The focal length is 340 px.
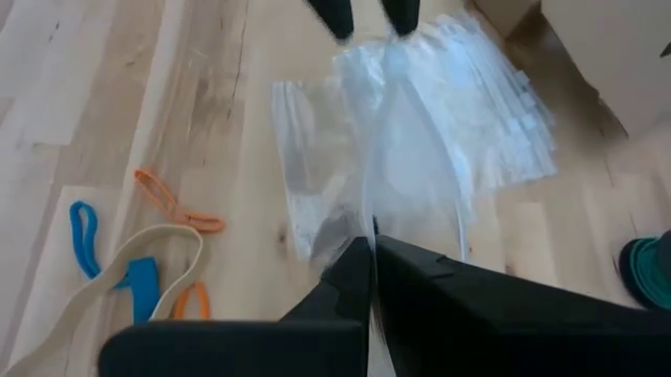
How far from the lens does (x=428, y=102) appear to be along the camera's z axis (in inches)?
12.49

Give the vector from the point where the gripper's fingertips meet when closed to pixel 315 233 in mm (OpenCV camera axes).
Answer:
(-29, 15, 160)

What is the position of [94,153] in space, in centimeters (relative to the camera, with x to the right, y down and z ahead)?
(-19.7, -3.0, 27.1)

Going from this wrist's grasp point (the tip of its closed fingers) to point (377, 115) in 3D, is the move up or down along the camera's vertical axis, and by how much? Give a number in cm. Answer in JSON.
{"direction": "up", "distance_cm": 8.4}

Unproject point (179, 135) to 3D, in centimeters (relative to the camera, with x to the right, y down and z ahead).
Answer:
(-13.3, -4.7, 28.4)

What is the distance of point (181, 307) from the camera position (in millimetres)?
239

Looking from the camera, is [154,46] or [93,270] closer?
[93,270]

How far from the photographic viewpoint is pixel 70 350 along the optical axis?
0.224m

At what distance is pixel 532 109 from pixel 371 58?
16.4 cm

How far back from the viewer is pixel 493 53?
13.62 inches

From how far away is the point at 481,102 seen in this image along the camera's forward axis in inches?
12.76

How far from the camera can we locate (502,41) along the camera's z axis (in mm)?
356

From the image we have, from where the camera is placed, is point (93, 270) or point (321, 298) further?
point (93, 270)

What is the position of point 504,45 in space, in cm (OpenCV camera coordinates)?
(17.6, -15.3, 35.5)

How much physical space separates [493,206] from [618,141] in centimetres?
16.1

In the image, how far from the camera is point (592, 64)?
306 millimetres

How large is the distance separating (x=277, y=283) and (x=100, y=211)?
147 millimetres

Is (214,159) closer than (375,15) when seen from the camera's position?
Yes

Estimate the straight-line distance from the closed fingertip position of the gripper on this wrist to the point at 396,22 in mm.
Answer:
109

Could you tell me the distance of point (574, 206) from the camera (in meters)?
0.302

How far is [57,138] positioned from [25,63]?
0.083 meters

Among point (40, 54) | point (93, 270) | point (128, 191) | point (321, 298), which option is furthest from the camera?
point (40, 54)

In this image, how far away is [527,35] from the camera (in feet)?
1.178

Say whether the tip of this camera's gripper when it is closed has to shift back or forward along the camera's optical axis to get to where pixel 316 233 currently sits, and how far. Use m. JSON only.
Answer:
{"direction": "forward", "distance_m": 0.160}

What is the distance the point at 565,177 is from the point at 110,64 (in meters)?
0.427

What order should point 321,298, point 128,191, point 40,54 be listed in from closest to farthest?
point 321,298
point 128,191
point 40,54

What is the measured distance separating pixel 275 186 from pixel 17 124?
0.705 ft
